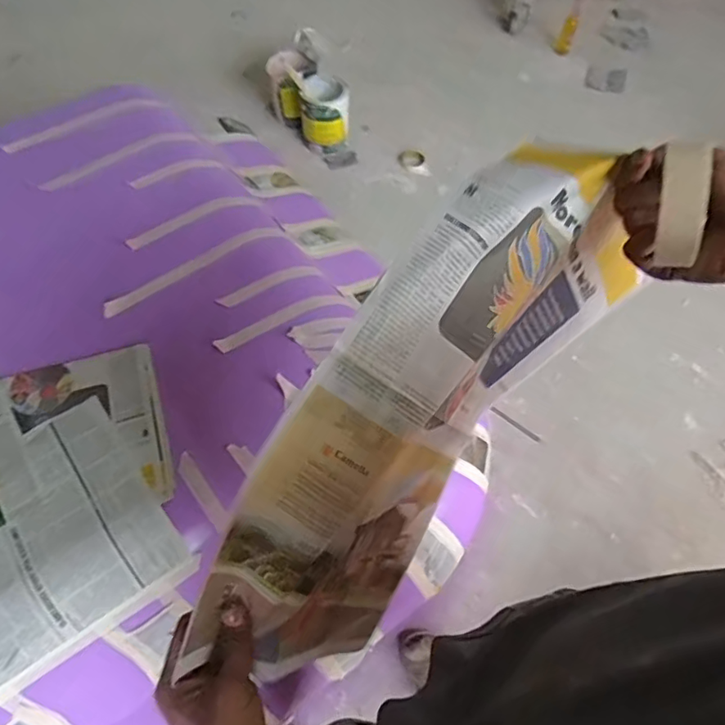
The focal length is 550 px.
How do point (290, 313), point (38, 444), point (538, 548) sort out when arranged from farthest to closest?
point (538, 548) → point (290, 313) → point (38, 444)

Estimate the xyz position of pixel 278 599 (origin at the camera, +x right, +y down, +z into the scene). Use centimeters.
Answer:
(-6.6, 18.6, 43.4)

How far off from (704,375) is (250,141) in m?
1.364

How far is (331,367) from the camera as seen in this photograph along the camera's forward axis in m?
0.401

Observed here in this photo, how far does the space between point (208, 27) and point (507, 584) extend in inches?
78.04

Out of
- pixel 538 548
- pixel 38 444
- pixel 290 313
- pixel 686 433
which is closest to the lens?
pixel 38 444

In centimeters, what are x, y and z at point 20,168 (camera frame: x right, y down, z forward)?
(-66.7, -37.7, 107.5)

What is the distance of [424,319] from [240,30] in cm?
200.9

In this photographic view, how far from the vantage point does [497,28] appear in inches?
81.61

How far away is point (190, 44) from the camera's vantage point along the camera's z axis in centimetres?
188.9

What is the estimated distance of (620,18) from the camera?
2.178 m

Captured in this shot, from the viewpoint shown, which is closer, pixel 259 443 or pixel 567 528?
pixel 259 443

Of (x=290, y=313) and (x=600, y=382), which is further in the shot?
(x=600, y=382)

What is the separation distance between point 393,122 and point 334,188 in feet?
1.059

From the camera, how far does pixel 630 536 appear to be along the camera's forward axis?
1355 millimetres

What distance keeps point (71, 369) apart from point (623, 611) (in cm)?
81.9

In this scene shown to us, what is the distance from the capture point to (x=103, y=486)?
2.562 feet

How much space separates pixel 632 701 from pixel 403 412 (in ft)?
0.732

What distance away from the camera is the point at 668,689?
0.913 ft

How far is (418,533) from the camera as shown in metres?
0.598

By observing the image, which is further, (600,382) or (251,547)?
(600,382)

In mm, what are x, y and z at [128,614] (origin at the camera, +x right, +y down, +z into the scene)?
(-317, 342, 749)

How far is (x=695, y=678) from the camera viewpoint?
0.893 feet
